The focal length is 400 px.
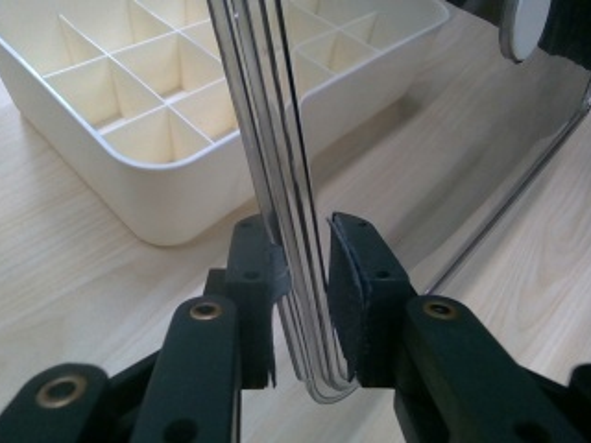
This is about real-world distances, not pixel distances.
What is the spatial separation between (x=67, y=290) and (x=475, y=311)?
0.237m

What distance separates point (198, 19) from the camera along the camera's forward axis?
0.350 meters

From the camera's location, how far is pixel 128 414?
6.2cm

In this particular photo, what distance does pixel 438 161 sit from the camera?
330mm

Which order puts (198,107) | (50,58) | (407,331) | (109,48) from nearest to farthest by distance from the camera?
(407,331), (198,107), (50,58), (109,48)

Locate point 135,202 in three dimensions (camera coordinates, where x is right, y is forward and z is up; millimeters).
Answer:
(-80, 195, 10)

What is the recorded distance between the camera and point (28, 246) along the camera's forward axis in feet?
0.709

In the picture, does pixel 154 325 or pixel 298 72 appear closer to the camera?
pixel 154 325

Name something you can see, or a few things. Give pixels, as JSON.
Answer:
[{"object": "clear lid", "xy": [277, 155]}]

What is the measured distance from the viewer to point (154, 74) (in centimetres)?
29.2

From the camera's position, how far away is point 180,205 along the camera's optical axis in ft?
0.656

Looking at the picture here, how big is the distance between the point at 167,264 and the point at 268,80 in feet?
0.578

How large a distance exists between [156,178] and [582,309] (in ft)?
0.893

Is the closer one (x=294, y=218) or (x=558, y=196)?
(x=294, y=218)

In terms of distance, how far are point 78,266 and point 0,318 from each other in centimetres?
4.4

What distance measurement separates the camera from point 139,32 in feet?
1.034

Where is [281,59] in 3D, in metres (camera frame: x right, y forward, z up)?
(-0.003, 0.074, 0.030)

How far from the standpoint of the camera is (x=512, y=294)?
265mm
